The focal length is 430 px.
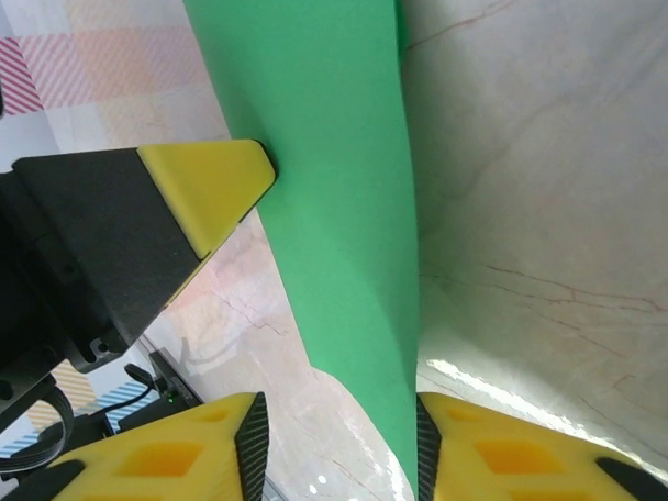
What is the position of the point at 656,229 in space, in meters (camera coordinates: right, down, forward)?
(0.049, -0.003, 0.066)

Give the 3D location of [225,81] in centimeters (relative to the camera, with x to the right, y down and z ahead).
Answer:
(-3.8, -5.9, 14.9)

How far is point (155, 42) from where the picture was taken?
18.4 centimetres

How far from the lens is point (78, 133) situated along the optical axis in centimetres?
39.4

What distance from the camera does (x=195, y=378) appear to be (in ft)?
1.270

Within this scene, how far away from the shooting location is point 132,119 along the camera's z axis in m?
0.249

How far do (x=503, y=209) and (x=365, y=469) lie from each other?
0.451 ft

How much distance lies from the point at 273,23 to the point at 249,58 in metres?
0.018

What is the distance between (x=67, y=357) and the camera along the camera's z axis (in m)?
0.130

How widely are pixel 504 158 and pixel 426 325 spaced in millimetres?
51

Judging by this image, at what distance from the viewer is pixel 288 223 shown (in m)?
0.150

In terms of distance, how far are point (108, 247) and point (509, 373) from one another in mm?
110

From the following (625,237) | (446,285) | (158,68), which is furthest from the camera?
(158,68)

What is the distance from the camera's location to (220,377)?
310 mm

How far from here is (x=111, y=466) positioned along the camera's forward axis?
0.204 ft

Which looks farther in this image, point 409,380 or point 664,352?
point 409,380

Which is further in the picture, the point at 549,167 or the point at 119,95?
the point at 119,95

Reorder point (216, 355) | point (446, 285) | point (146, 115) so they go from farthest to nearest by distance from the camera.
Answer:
point (216, 355)
point (146, 115)
point (446, 285)

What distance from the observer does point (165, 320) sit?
39.5 centimetres

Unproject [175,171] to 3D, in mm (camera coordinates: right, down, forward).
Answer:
(-44, -22, 119)

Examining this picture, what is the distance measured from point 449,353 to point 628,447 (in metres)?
0.041

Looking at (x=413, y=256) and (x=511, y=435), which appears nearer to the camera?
(x=511, y=435)
